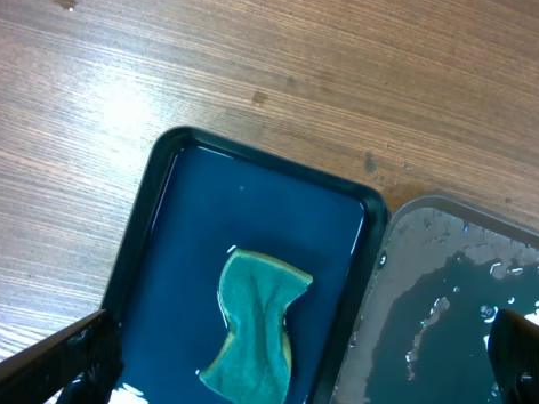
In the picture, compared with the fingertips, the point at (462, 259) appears higher.
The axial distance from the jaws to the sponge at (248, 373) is 12.9 cm.
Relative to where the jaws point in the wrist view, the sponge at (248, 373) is 17.8 cm down.
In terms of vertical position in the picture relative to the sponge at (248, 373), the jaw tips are further up.
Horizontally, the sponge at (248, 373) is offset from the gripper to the left.
